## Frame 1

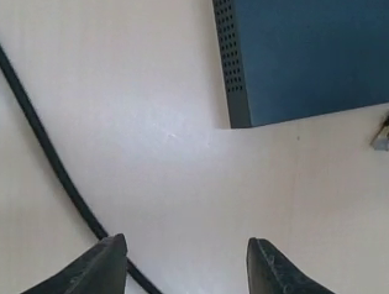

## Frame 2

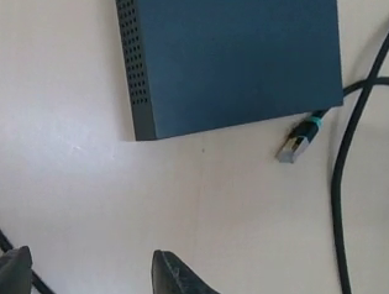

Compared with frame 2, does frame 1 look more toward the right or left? left
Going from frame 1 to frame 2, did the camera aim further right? yes
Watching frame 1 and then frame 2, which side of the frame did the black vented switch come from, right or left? right
